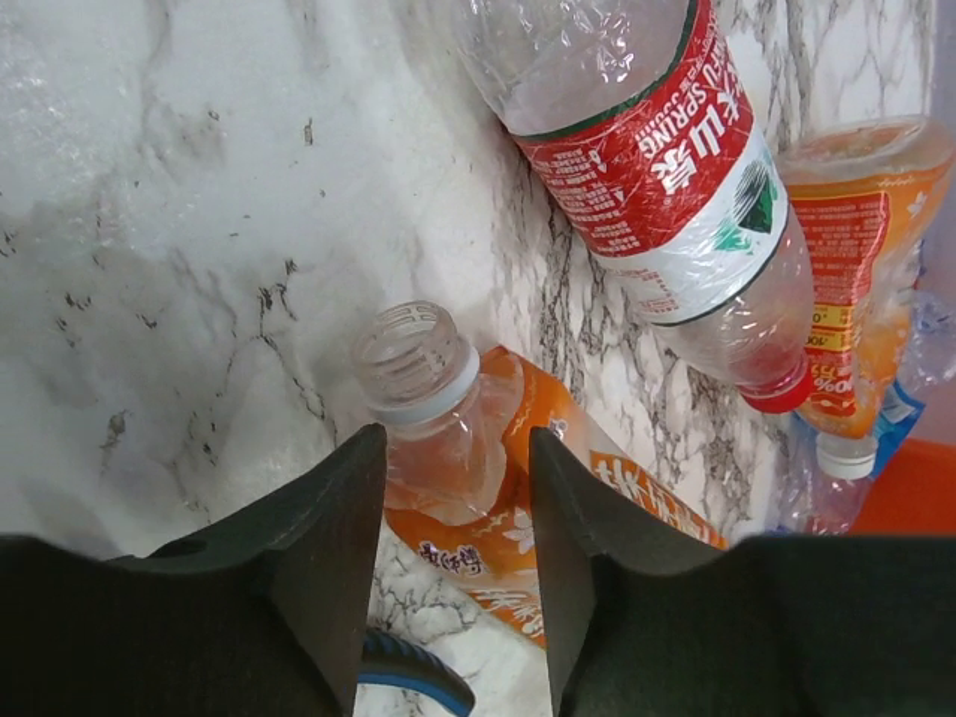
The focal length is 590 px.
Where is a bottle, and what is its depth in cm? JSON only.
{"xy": [619, 96], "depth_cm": 14.3}
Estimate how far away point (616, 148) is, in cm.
15.1
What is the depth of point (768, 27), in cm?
27.0
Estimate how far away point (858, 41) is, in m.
0.335
